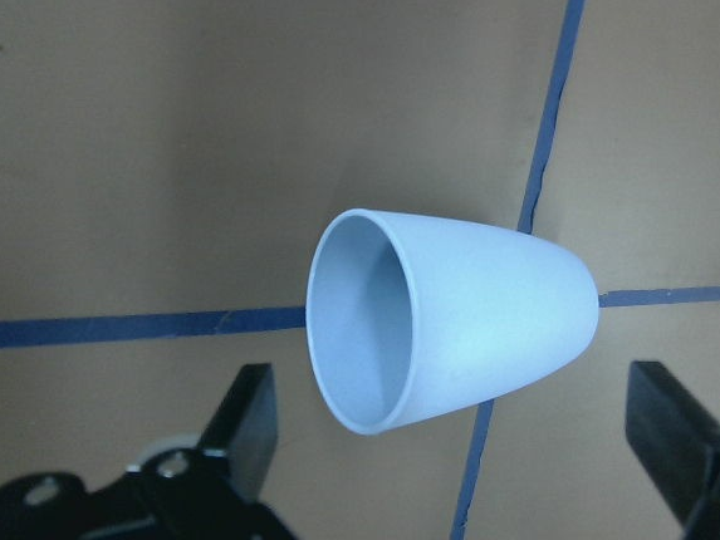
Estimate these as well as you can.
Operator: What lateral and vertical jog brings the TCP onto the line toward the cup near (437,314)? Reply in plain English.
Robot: Move 0.3 cm to the left and 0.9 cm up.
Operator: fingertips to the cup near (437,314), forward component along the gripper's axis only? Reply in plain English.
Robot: That'd be 2.6 cm.
